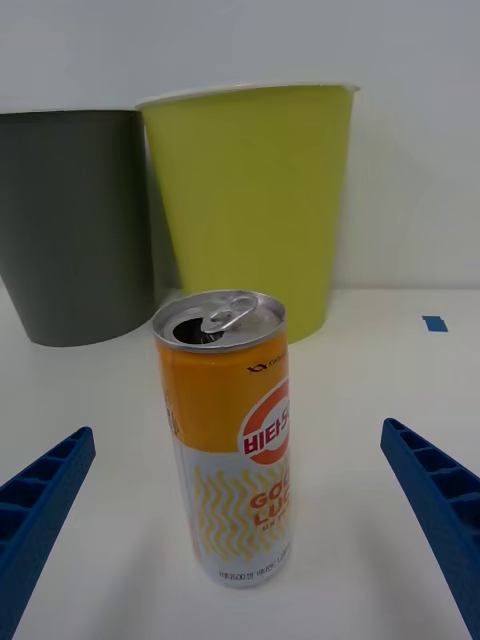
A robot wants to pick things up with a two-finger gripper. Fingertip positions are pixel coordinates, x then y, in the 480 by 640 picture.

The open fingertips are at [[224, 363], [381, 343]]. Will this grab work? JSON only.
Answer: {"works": false, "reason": "finger_hits_object"}

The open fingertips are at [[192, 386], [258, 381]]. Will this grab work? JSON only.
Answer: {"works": false, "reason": "too_narrow"}

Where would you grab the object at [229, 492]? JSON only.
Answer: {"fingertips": [[135, 391], [314, 372]]}

